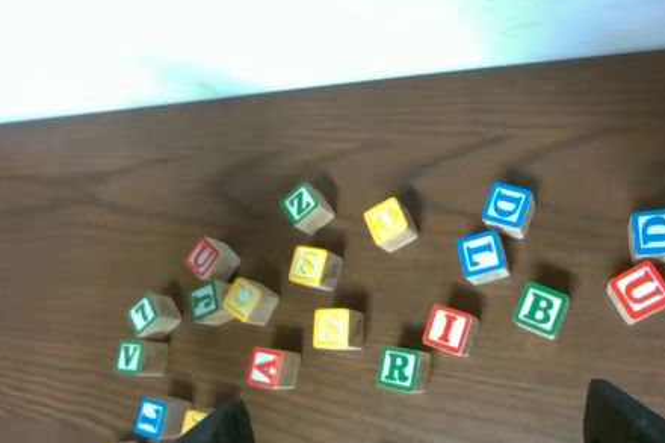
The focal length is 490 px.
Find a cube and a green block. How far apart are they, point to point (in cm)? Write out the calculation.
Cube: pixel (640, 292), depth ≈ 31.6 cm
Green block: pixel (541, 306), depth ≈ 33.4 cm
Offset across the image ≈ 6.0 cm
Depth offset = 33.4 − 31.6 = 1.8 cm
Total distance = √(offset across the image² + depth offset²) = √(6.0² + 1.8²) = 6.3 cm
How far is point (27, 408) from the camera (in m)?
0.511
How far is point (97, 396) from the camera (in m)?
0.484
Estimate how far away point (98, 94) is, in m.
0.541
